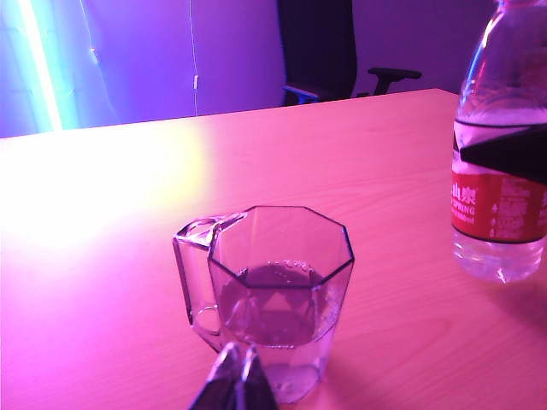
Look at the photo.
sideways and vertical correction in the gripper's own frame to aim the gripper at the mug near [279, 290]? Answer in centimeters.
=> Right 0.8 cm, then down 4.5 cm
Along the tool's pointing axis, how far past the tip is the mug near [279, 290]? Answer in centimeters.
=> 7.7 cm
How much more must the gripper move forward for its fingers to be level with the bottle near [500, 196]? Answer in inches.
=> 7.0 in
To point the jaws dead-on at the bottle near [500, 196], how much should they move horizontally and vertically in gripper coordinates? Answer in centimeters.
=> Right 16.1 cm, then down 4.7 cm
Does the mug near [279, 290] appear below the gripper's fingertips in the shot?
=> No
